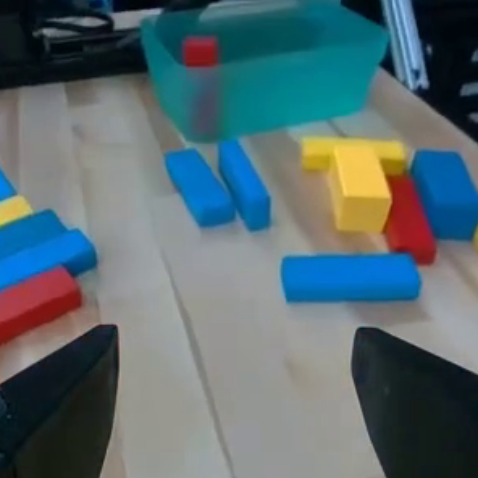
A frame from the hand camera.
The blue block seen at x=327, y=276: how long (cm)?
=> It comes to about 7.6 cm.
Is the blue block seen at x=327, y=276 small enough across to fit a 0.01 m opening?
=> No
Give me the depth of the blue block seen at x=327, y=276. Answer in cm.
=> About 29.3 cm from the camera.
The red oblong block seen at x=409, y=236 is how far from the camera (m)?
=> About 0.316 m.
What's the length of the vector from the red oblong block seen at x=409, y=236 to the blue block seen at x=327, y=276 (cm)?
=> Roughly 6.5 cm.
